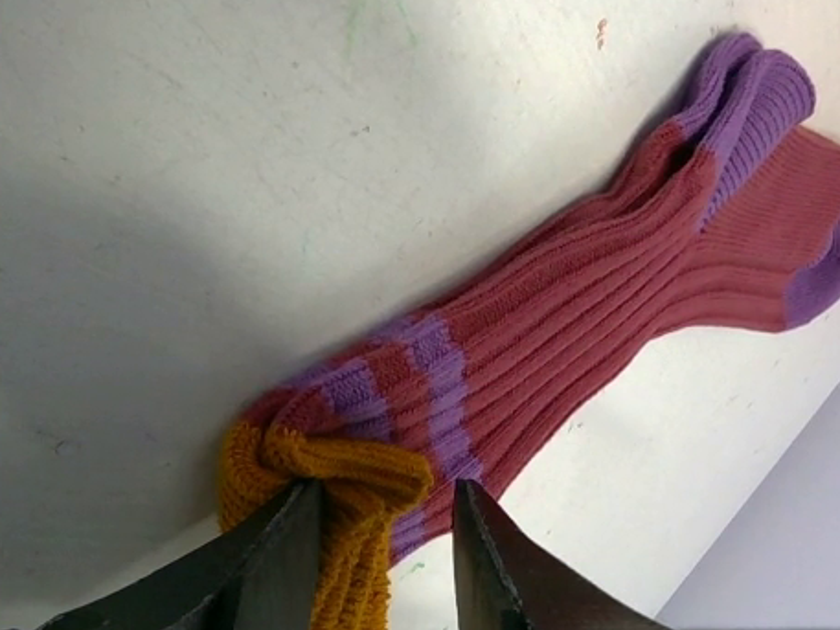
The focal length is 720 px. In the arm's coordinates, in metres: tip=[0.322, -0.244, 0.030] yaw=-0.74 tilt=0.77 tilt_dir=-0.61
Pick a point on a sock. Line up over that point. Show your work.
Sock: pixel (737, 221)
Spot straight below the gripper: (370, 479)
Offset right in the image ~ 0.154 m
Offset up in the image ~ -0.001 m
Image right, in the arm's axes = (cos(yaw), sin(yaw)) = (cos(-0.74), sin(-0.74)) = (0.738, -0.674)
Image up, in the arm's axes = (-sin(yaw), cos(yaw)) = (0.674, 0.738)
Move = offset right * image right + offset up * image up = 0.154 * (0.738, -0.674) + (-0.001) * (0.674, 0.738) = (0.113, -0.105) m
Goal = tip + move = (0.322, -0.244) + (0.113, -0.105) = (0.435, -0.349) m
Length of the move = sqrt(0.113**2 + (-0.105)**2) = 0.154 m
Lined up before moving (within 0.02 m)? 0.154 >= 0.02, so no
